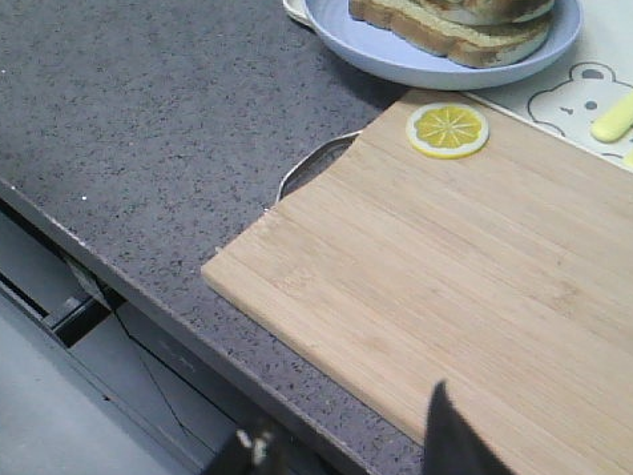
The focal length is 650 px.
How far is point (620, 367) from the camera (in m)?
0.355
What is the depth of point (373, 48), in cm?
52.8
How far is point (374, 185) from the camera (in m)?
0.442
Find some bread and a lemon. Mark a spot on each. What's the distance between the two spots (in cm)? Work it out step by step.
Bread: at (470, 1), depth ≈ 48.4 cm
Lemon: at (446, 131), depth ≈ 46.7 cm
Offset across the image ≈ 10.0 cm
Depth offset = 48.4 − 46.7 = 1.7 cm
Total distance = √(offset across the image² + depth offset²) = √(10.0² + 1.7²) = 10.1 cm
